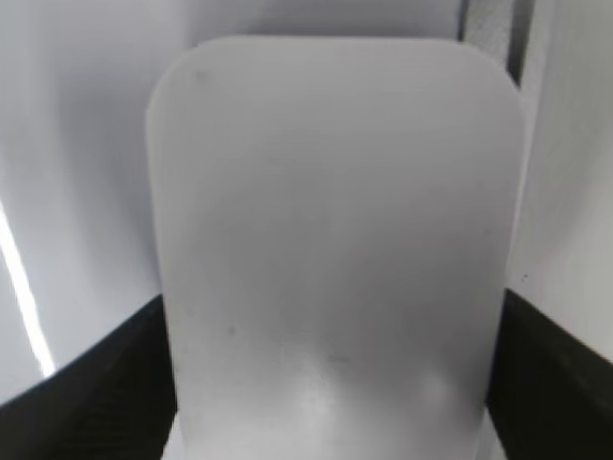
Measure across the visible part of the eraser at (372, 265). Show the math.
Actual size ≈ 6.3 cm
Edge pixels: (160, 265), (506, 265)
Apparent size = 506 − 160 = 346 px
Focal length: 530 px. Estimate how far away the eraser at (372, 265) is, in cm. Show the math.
Depth = focal length × actual size ÷ apparent size = 530 × 6.3 ÷ 346 = 9.7 cm
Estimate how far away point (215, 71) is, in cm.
8.4
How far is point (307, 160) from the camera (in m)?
0.089
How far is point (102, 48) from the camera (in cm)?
11.1
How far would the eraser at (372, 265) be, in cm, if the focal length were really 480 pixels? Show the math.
Depth = focal length × actual size ÷ apparent size = 480 × 6.3 ÷ 346 = 8.7 cm
